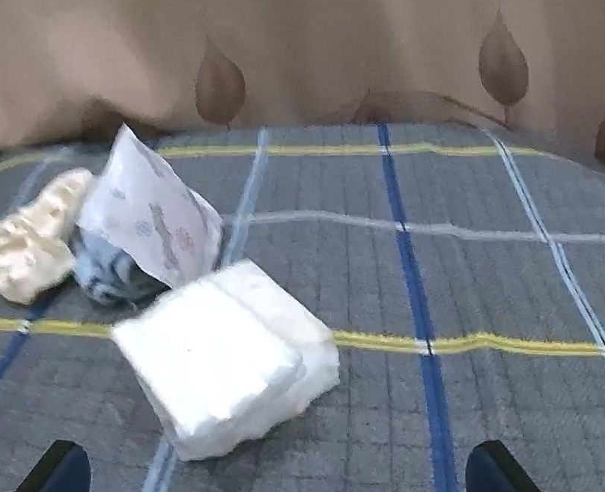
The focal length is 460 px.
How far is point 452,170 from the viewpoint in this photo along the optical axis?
0.354 meters

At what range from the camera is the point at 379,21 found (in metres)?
0.359

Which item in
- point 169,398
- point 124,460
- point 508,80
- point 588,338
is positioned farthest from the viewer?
point 508,80

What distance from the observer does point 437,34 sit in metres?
0.380

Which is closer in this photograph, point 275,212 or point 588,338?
point 588,338

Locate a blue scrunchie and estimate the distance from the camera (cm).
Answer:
(107,271), 22.1 cm

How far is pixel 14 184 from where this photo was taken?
1.215ft

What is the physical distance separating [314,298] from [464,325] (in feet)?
0.254

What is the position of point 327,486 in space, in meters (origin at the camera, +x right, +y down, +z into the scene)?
(0.009, 0.082, 0.142)

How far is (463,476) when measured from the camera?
0.474 feet

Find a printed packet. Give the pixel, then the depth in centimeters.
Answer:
[152,222], 20.8 centimeters

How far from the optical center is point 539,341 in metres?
0.206

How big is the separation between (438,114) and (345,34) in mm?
118

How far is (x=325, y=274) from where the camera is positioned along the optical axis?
9.92 inches

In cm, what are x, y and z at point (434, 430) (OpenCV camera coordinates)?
(5.2, 7.0, 16.3)

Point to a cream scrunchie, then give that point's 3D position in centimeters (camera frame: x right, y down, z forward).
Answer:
(32, 246), at (-15.4, -0.4, 23.3)

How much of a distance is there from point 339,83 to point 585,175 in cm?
23.4

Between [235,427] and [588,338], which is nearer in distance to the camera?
[235,427]

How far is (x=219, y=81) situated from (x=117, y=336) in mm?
312

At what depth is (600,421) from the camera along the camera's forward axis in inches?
6.32
